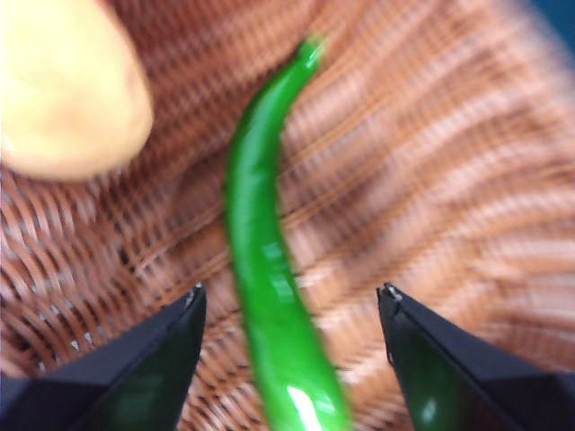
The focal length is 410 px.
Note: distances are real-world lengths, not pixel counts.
Distance of point (180,318) relative to point (99,25)?
A string stretched from point (99,25) to point (180,318) would measure 10.0 cm.
Distance of point (51,78) relative to point (65,238)?
A string stretched from point (65,238) to point (51,78) would measure 6.3 cm.
Distance of point (42,194) relative to point (561,359)?
A string stretched from point (561,359) to point (42,194) would measure 21.1 cm.
Depth estimate for point (51,78), please.
The camera sees point (51,78) at a depth of 12.6 cm.
Which is the more distant of point (180,318) and point (561,359)?
In terms of distance to the camera, between point (180,318) and point (561,359) the larger belongs to point (561,359).
What distance is point (42,194) from the camera at?
The distance from the camera to point (42,194) is 15.8 cm.
Looking at this photo, what's the depth of point (552,344)?
The photo places point (552,344) at a depth of 16.3 cm.
